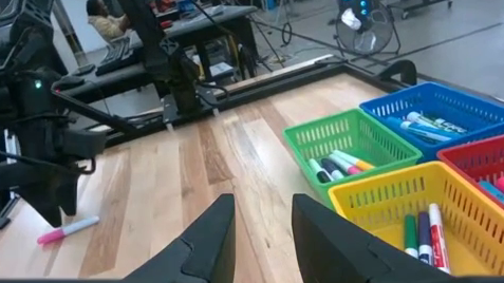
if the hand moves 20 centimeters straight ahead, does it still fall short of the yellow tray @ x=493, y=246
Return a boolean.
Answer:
False
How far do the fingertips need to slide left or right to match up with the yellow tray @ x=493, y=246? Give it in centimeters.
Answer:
right by 19.6
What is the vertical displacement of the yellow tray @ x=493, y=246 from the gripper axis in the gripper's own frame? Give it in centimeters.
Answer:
down by 11.2
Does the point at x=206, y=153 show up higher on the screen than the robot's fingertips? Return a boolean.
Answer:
True
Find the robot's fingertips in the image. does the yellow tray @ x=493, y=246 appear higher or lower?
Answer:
Lower
